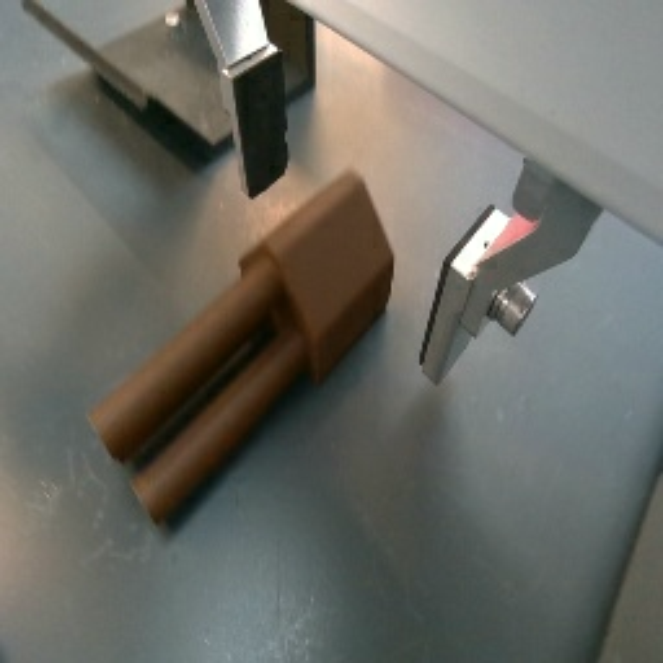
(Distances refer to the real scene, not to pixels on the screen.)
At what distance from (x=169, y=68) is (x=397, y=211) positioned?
0.509 feet

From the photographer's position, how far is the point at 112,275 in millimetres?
169

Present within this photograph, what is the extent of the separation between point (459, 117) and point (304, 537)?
0.19 m

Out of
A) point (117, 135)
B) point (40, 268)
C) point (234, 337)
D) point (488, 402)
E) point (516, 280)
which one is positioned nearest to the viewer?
point (516, 280)

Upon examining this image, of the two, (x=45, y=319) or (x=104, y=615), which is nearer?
(x=104, y=615)

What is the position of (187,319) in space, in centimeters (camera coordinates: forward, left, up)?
(15.8, 5.3, 0.3)

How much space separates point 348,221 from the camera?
0.443 ft

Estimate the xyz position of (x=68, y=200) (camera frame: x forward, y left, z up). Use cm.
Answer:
(19.3, 12.3, 4.7)

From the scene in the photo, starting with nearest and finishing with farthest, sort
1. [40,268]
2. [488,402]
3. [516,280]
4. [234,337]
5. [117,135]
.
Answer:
[516,280], [234,337], [488,402], [40,268], [117,135]

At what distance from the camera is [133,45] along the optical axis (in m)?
0.25

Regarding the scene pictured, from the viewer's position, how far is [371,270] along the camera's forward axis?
139mm

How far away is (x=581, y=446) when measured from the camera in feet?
0.43

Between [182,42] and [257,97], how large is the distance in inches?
5.91

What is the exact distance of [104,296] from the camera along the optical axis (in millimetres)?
164

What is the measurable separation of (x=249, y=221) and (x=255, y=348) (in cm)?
5.7

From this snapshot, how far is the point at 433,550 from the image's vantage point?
117 millimetres

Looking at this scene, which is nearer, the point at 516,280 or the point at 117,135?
the point at 516,280

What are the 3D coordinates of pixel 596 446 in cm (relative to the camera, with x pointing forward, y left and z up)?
(13.2, -9.0, -2.8)

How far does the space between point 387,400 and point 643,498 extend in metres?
0.08

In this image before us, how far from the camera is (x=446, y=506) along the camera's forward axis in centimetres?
12.3

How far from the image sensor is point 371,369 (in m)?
0.15

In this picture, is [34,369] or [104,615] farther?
[34,369]
